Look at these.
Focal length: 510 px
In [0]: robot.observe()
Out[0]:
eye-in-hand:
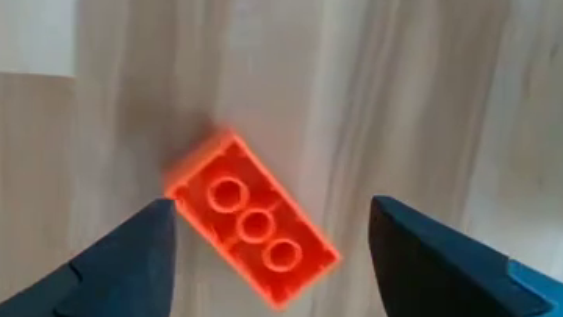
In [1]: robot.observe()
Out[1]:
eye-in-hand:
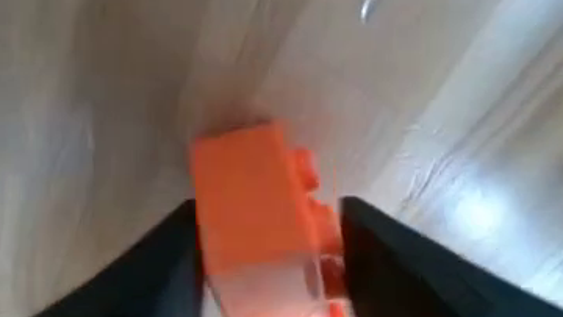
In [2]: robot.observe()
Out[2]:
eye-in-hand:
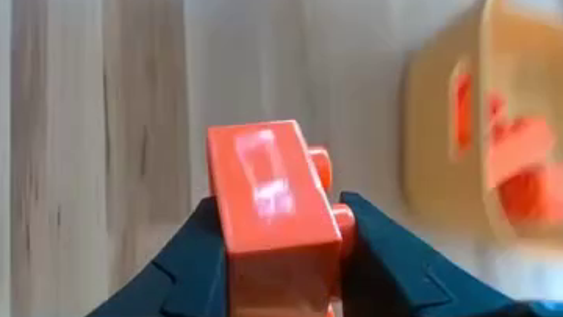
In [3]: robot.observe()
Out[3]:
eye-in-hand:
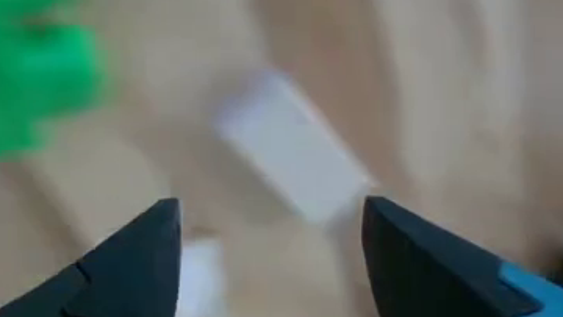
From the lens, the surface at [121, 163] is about 174 mm away.
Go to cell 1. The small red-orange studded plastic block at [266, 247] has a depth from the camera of 86 mm.
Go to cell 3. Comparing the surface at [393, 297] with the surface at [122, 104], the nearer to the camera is the surface at [393, 297].
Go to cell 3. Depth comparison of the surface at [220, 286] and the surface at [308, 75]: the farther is the surface at [220, 286].
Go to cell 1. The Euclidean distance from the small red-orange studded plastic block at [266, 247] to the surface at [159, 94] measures 35 mm.
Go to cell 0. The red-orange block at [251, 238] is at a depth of 178 mm.
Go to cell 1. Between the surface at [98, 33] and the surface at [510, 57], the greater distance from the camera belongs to the surface at [510, 57].
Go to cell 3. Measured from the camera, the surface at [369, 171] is 217 mm away.
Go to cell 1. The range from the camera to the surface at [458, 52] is 105 mm.
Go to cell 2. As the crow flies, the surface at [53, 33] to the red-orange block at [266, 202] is 197 mm.
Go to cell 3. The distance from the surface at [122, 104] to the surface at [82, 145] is 20 mm.
